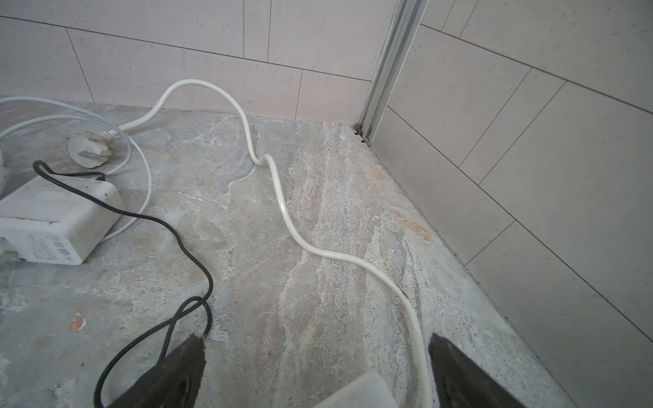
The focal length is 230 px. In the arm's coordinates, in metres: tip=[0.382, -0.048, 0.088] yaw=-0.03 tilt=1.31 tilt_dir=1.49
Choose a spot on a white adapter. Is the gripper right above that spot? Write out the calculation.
White adapter: at (53, 223)
Spot straight below the gripper: (288, 401)
Offset right in the image ≈ -0.167 m
Offset up in the image ≈ 0.078 m
Image right, in the arm's axes = (cos(yaw), sin(yaw)) = (cos(-0.03), sin(-0.03)) = (1.000, -0.030)
Image up, in the arm's axes = (-sin(yaw), cos(yaw)) = (0.030, 1.000)
Move = offset right * image right + offset up * image up = -0.167 * (1.000, -0.030) + 0.078 * (0.030, 1.000) = (-0.165, 0.083) m
New position = tip + move = (0.382, -0.048) + (-0.165, 0.083) = (0.217, 0.035) m
Length of the move = sqrt((-0.165)^2 + 0.083^2) = 0.185 m
Lined up (within 0.02 m)? 0.185 >= 0.02, so no
